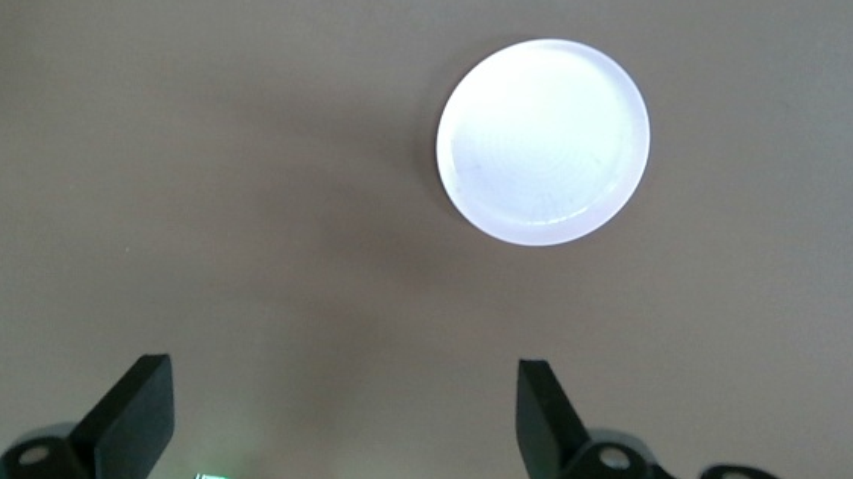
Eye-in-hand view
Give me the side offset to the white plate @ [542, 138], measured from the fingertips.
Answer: Best guess: 15.1 cm to the right.
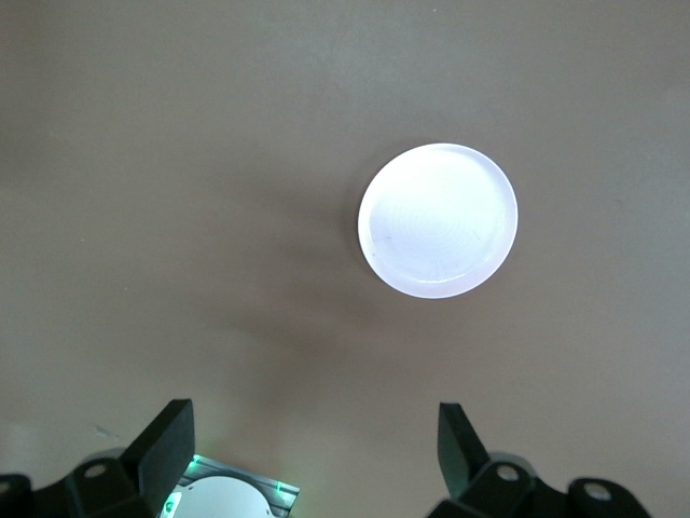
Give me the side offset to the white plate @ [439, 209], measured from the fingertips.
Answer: Best guess: 12.2 cm to the right.
